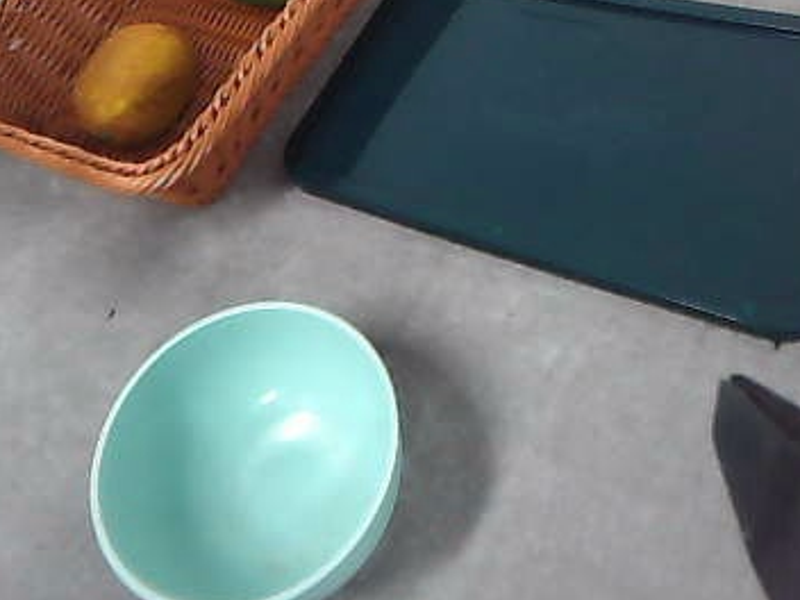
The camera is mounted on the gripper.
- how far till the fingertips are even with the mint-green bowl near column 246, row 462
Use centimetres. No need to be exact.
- About 25 centimetres
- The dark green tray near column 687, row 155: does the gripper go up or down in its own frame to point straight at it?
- Down
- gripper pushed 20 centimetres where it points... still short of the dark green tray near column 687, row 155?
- Yes
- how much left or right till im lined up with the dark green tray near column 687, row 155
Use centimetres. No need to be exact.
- Right by 15 centimetres
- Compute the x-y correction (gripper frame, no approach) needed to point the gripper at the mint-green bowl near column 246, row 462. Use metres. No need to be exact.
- Left by 0.04 metres / down by 0.20 metres
